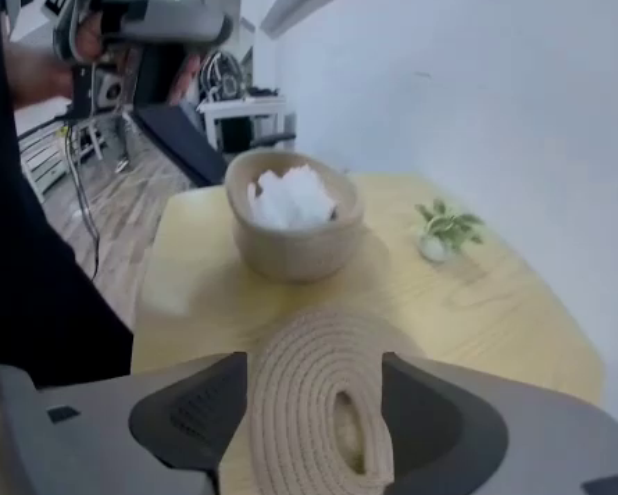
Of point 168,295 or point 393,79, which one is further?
point 393,79

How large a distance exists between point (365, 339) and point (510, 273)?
0.298m

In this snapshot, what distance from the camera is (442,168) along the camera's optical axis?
1.473 ft

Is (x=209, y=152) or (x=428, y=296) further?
(x=209, y=152)

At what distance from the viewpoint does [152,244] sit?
4.276 ft

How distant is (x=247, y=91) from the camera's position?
4.246ft

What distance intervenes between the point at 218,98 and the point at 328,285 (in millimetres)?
1687

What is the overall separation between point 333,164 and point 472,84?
738 millimetres

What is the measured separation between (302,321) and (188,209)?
0.281m

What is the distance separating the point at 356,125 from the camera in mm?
758

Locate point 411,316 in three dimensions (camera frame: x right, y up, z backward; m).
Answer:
(0.116, -0.078, -0.217)

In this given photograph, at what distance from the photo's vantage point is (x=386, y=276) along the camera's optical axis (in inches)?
10.14

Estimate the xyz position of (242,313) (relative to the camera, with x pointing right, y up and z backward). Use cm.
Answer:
(-7.0, -6.9, -21.1)

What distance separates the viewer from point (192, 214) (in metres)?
0.328

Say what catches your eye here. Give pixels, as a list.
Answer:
- lid (309, 449)

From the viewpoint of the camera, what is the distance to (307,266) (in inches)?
8.99

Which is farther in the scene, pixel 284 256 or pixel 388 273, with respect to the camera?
pixel 388 273

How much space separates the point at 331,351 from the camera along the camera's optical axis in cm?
18.4
